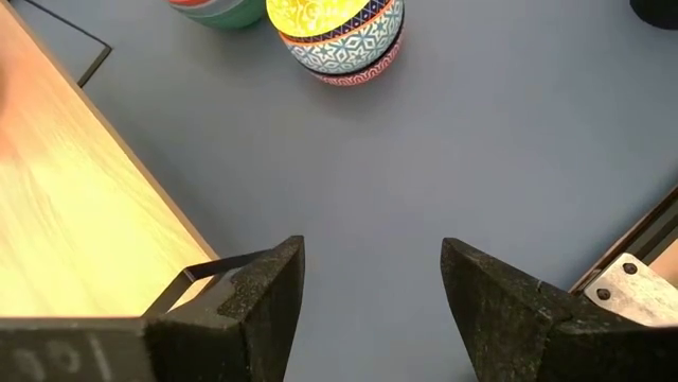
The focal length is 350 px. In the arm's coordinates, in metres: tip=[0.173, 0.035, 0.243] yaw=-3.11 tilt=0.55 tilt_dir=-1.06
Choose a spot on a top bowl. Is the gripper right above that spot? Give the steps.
Top bowl: at (302, 17)
Spot straight below the gripper: (421, 240)
Error right in the image ~ -0.087 m
Error up in the image ~ 0.186 m
Image right, in the arm's axes = (cos(yaw), sin(yaw)) = (cos(-3.11), sin(-3.11)) = (-1.000, -0.032)
Image up, in the arm's axes = (-sin(yaw), cos(yaw)) = (0.032, -1.000)
Move = error right * image right + error up * image up = -0.087 * (-1.000, -0.032) + 0.186 * (0.032, -1.000) = (0.093, -0.183) m
Goal = tip + move = (0.173, 0.035) + (0.093, -0.183) = (0.266, -0.148) m
Length of the move = sqrt(0.093**2 + (-0.183)**2) = 0.205 m
Lined up (within 0.02 m)? 0.205 >= 0.02, so no
